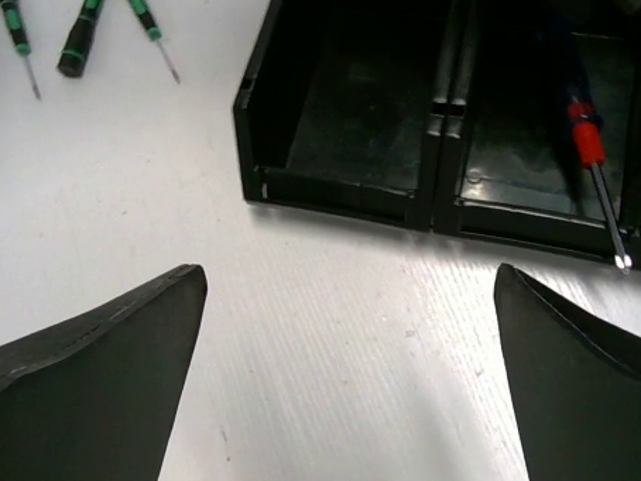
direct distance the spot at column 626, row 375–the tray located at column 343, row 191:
26.1 centimetres
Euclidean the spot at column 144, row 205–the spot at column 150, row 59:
12.2 centimetres
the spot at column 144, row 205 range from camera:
40.5 centimetres
